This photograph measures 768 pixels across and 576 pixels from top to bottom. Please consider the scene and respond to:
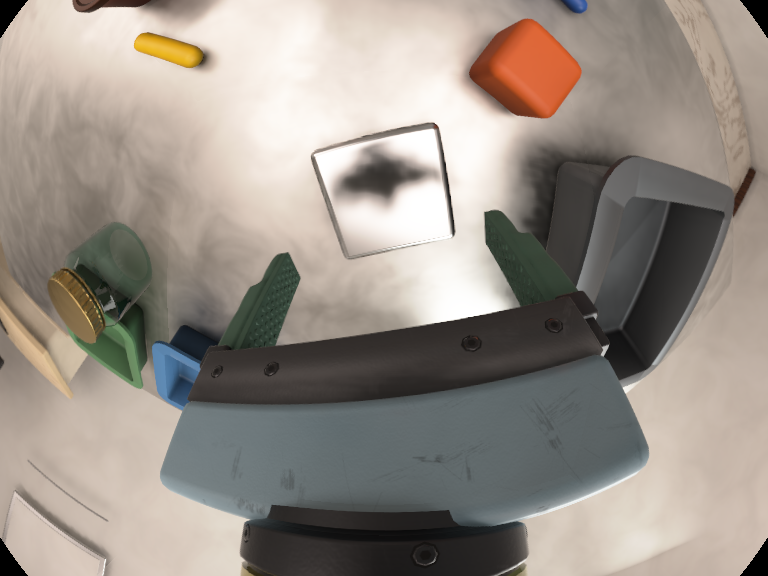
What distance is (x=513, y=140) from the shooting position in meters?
0.168

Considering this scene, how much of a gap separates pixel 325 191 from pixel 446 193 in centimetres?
8.5

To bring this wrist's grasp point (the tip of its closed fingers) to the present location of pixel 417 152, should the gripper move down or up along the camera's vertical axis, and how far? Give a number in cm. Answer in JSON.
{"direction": "up", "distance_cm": 6.5}

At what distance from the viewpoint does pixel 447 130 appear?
0.546ft

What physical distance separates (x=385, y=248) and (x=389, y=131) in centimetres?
8.6

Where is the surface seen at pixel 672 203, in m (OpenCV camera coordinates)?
(0.316, -0.092, 0.172)

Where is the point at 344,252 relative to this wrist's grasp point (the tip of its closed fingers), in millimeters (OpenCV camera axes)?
(-32, -4, 59)

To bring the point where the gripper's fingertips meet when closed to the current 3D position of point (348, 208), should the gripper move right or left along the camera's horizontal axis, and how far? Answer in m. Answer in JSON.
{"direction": "left", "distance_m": 0.026}

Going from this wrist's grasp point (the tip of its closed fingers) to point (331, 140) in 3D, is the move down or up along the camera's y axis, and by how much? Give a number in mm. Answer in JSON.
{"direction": "up", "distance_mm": 79}

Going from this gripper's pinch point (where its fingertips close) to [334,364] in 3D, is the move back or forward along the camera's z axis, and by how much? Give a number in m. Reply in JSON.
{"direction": "back", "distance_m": 0.087}

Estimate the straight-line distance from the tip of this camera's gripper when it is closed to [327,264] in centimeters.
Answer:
9.2

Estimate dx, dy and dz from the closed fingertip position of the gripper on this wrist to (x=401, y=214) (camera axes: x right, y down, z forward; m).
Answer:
(0.011, -0.029, 0.041)

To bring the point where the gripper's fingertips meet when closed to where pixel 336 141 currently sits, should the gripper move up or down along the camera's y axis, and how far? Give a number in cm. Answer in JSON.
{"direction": "up", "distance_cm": 7.8}

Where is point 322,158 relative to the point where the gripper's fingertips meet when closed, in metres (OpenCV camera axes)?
(-0.042, -0.063, 0.016)

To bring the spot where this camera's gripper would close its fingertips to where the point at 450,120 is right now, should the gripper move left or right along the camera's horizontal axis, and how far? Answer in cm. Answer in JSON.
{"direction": "right", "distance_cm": 4.5}

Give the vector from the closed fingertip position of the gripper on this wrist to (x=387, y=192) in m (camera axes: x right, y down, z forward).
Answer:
(0.001, -0.042, 0.031)

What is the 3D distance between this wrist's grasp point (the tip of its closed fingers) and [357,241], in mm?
58

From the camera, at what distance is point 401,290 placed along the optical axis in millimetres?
246

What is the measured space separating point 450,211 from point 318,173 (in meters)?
0.097

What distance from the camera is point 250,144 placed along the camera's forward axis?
16.7 centimetres
